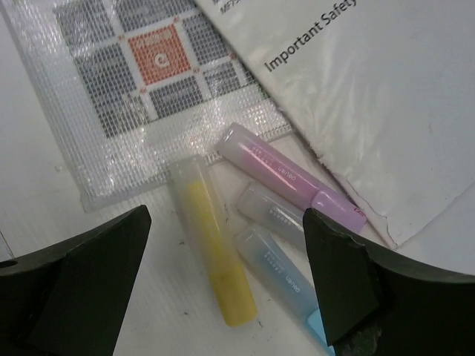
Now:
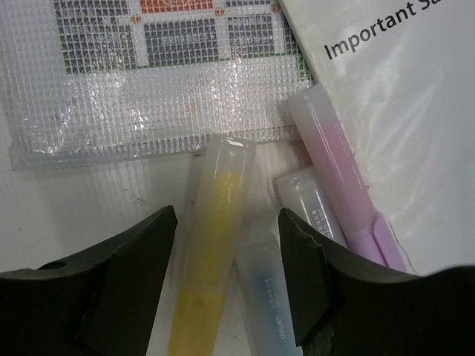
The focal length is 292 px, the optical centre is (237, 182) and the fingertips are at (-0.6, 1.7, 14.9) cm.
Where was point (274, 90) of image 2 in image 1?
[247, 111]
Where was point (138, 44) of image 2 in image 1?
[148, 106]
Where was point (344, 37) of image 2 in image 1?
[276, 55]
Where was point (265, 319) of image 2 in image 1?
[279, 283]
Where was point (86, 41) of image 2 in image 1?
[115, 114]
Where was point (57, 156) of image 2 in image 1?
[112, 195]
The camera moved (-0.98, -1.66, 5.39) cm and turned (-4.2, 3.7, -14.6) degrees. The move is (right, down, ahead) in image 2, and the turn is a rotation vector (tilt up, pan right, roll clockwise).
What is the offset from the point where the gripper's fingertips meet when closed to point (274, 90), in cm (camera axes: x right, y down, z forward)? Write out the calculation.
Match in image 1: (247, 111)
Lens distortion: small
Without the rotation = (247, 111) rotated by (4.2, -3.7, 14.6) degrees = (249, 91)
Disparity in x = 249 - 274 = -25 px
Pixels from centre = 249 - 237 = 12 px
Depth = (focal length * move right - pixels from centre * move ahead) / disparity = (292 * (-0.98) - 12 * 5.39) / (-25) = (-286.16 - 64.68) / (-25) = -350.84 / (-25) = 14.0 cm
Right of the camera = (x - centre x) * depth / focal length = (274 - 237) * 14.0 / 292 = 1.8 cm
Down from the camera = (y - centre y) * depth / focal length = (90 - 182) * 14.0 / 292 = -4.4 cm
From the fingertips = (right, down, depth) - fingertips = (1.8, -4.4, 14.0) - (-0.6, 1.7, 14.9) = (2.4, -6.1, -0.9) cm
Is that point where the fingertips would close? no
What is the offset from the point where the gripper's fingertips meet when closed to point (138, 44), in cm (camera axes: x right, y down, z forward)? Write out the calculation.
Match in image 1: (148, 106)
Lens distortion: small
Without the rotation = (148, 106) rotated by (4.2, -3.7, 14.6) degrees = (151, 57)
Disparity in x = 151 - 138 = 13 px
Pixels from centre = 151 - 237 = -86 px
Depth = (focal length * move right - pixels from centre * move ahead) / disparity = (292 * (-0.98) - (-86) * 5.39) / 13 = (-286.16 - (-463.54)) / 13 = 177.38 / 13 = 13.6 cm
Right of the camera = (x - centre x) * depth / focal length = (138 - 237) * 13.6 / 292 = -4.6 cm
Down from the camera = (y - centre y) * depth / focal length = (44 - 182) * 13.6 / 292 = -6.4 cm
From the fingertips = (right, down, depth) - fingertips = (-4.6, -6.4, 13.6) - (-0.6, 1.7, 14.9) = (-4.0, -8.1, -1.3) cm
Is that point where the fingertips would close? no
